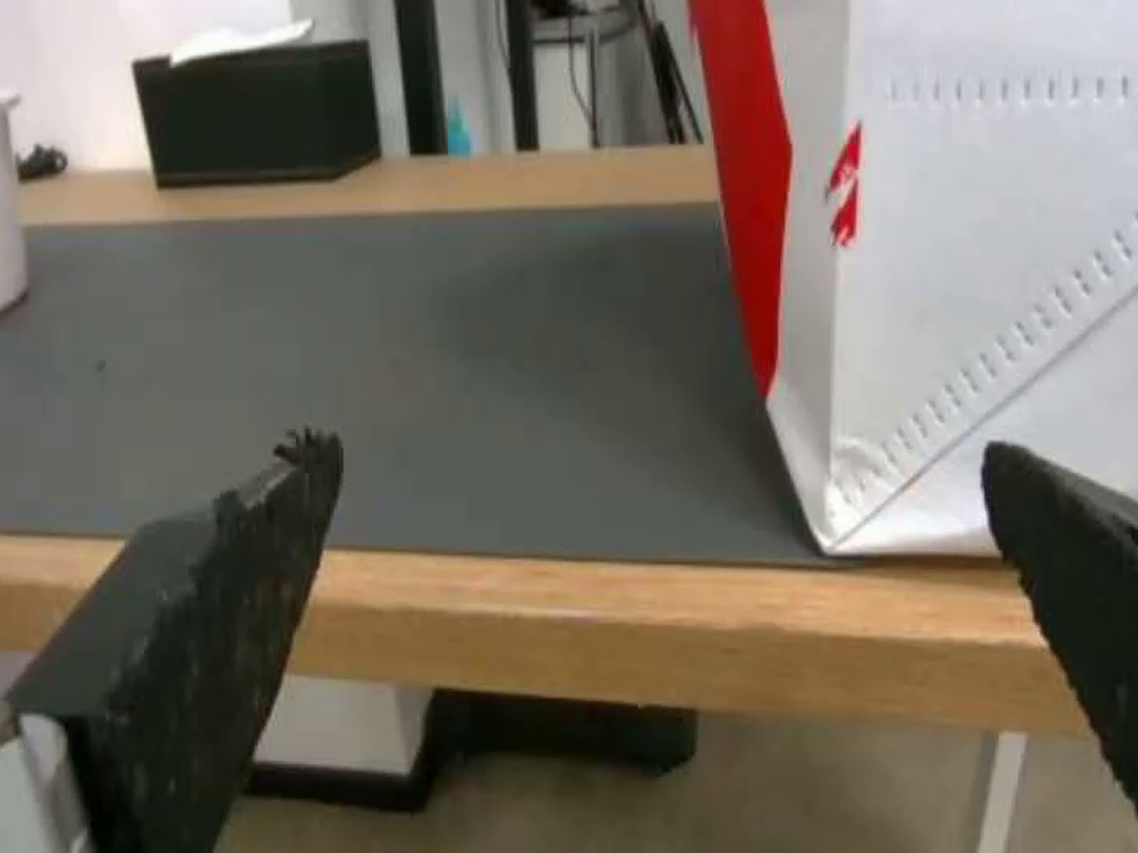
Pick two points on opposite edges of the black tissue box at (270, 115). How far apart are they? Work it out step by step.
Physical size ≈ 22.5 cm
Edges: (146, 126), (375, 106)
Size in pixels = sqrt((375 - 146)^2 + (126 - 106)^2) = 230 px
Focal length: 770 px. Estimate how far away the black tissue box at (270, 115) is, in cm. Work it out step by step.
Depth = focal length * physical size / size in pixels = 770 * 22.5 / 230 = 75.3 cm
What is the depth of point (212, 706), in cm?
8.9
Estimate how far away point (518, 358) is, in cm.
38.5
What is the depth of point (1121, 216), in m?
0.202
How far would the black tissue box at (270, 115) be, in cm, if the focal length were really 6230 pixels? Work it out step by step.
Depth = focal length * physical size / size in pixels = 6230 * 22.5 / 230 = 609.5 cm
